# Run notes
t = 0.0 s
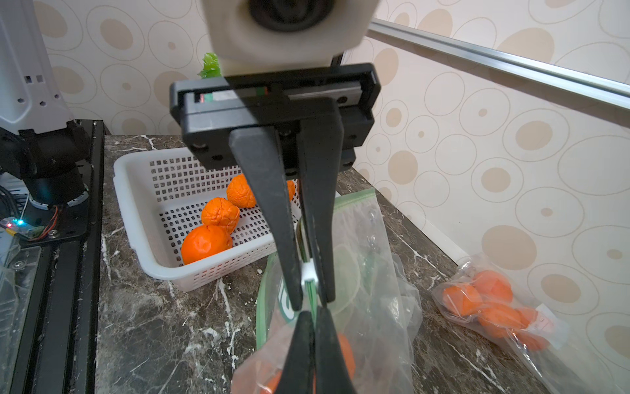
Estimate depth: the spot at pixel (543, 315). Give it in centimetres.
42.4 centimeters.
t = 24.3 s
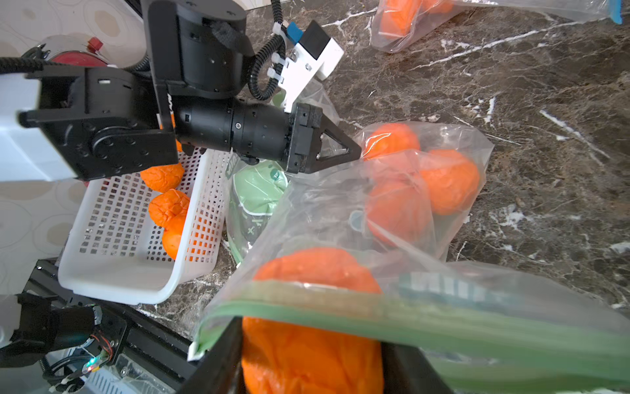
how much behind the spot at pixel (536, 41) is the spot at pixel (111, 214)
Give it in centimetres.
9.4 centimeters.
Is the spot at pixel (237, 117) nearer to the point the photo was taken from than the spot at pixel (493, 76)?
Yes.
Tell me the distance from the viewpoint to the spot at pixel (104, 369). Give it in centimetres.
39.1 centimeters.
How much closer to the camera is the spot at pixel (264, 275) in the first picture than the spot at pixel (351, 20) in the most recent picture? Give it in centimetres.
6.7 centimeters.
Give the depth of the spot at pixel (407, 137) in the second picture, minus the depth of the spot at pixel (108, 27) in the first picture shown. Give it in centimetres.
-23.6 centimeters.
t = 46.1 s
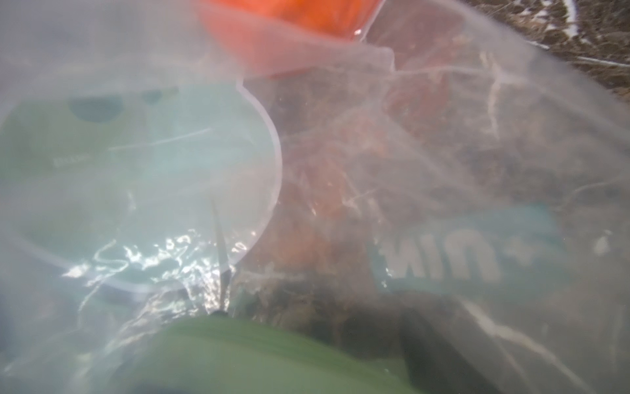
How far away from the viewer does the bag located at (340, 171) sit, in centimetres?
14.4 centimeters.
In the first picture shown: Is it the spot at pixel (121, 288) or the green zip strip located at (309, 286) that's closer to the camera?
The green zip strip located at (309, 286).
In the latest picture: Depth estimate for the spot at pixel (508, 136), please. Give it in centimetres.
13.5 centimeters.
